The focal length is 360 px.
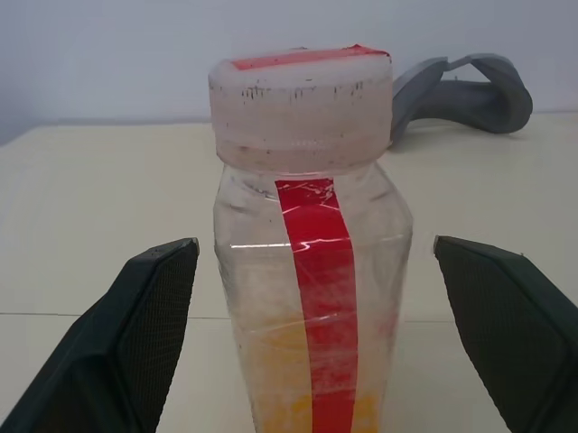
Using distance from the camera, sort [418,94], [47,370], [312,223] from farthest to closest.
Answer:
[418,94] → [312,223] → [47,370]

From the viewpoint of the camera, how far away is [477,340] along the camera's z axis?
0.263ft

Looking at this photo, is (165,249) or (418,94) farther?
(418,94)

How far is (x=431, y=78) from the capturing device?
0.37 metres

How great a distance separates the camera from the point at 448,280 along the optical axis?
0.09 meters

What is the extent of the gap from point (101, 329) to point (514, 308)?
75 millimetres

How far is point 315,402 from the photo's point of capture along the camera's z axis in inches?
3.89

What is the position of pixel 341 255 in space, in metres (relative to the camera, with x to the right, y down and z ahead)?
(0.012, 0.008, 0.078)

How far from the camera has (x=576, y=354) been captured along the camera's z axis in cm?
5.6

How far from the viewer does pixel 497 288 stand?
73 millimetres

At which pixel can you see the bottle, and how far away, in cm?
[312, 271], 7.7 cm

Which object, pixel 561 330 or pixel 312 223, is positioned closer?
pixel 561 330

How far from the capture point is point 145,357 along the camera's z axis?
0.07 m

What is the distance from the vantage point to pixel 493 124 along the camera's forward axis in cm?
41.8

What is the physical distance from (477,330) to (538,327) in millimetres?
19

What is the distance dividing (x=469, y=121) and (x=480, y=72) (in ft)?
0.19

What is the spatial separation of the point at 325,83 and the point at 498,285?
0.176ft

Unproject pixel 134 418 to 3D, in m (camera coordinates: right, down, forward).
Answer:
(-0.027, 0.035, 0.062)
